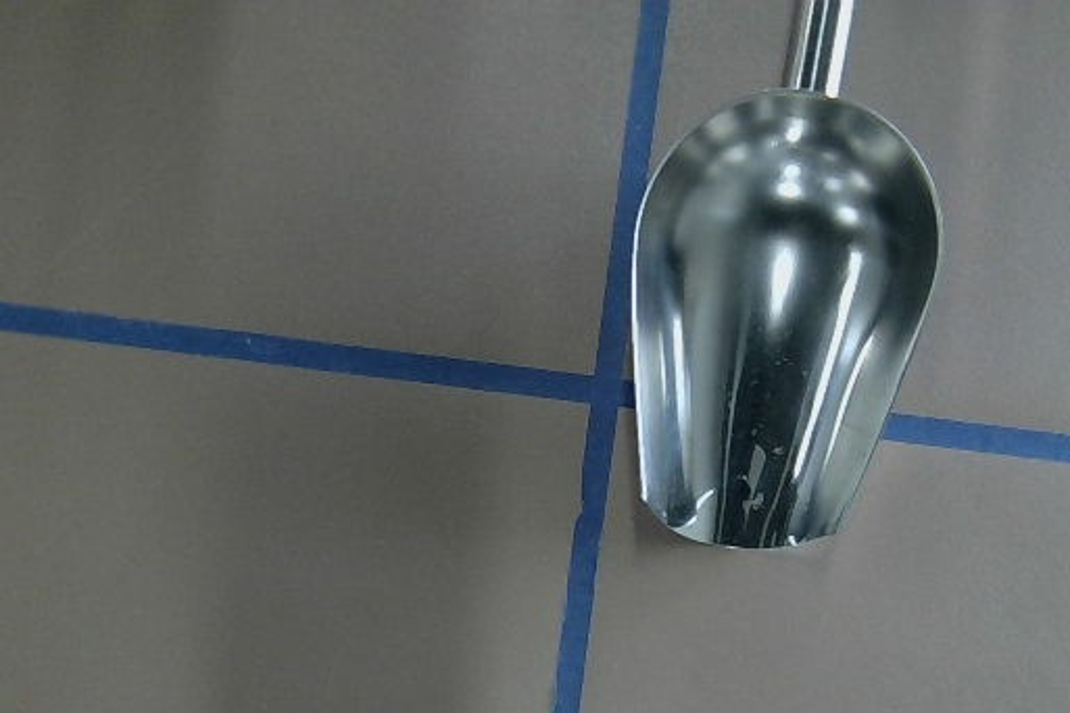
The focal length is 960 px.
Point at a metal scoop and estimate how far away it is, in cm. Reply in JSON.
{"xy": [789, 219], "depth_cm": 30.5}
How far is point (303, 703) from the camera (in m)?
0.337
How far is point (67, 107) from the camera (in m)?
0.335
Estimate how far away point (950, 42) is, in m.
0.345
